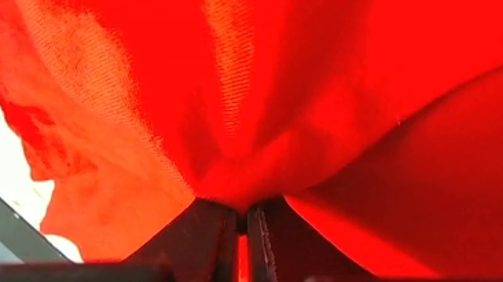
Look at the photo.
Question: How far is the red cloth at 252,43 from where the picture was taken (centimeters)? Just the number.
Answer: 9.9

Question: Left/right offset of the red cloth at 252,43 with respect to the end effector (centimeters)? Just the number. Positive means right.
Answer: +0.2

